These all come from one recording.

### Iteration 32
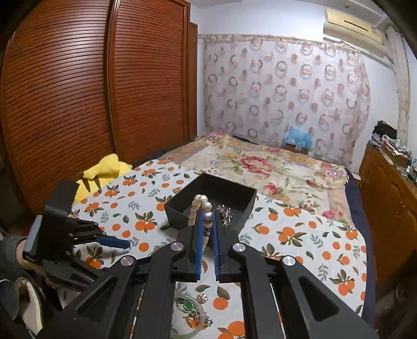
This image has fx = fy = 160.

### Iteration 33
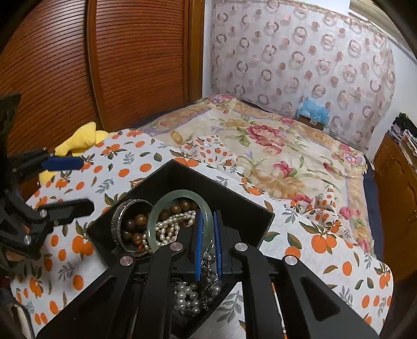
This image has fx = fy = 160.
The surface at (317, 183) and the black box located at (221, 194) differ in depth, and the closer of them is the black box located at (221, 194).
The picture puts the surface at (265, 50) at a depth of 131.7 centimetres.
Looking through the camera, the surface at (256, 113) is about 113.2 centimetres away.
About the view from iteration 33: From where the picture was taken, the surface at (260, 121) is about 105.7 centimetres away.
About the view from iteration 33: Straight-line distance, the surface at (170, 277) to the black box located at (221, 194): 10.4 centimetres.
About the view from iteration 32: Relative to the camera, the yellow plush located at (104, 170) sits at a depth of 63.6 centimetres.
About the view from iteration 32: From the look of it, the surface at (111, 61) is 62.6 centimetres from the camera.
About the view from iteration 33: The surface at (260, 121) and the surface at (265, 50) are 108.8 centimetres apart.
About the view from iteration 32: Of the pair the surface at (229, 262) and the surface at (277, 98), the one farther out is the surface at (277, 98).
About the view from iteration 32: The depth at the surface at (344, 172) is 98.6 centimetres.
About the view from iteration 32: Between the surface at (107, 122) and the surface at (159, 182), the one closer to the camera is the surface at (159, 182).
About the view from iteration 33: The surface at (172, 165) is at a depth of 18.1 centimetres.
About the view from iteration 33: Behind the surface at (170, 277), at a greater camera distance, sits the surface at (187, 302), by 4.6 centimetres.
